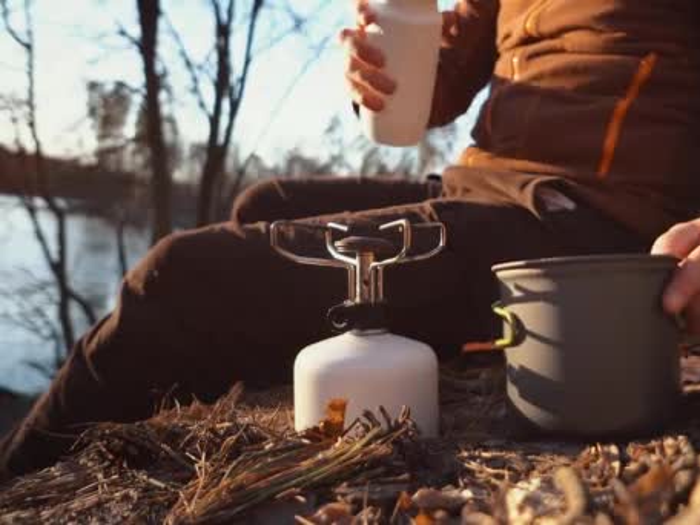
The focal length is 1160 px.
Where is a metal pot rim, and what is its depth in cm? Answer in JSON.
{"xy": [590, 261], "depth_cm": 87.3}
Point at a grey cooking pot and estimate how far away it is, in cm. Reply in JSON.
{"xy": [590, 343], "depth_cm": 88.9}
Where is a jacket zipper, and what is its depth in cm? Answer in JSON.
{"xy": [624, 112], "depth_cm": 118.2}
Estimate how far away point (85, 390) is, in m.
1.18
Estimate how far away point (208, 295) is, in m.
1.19
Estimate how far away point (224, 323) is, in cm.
120.9
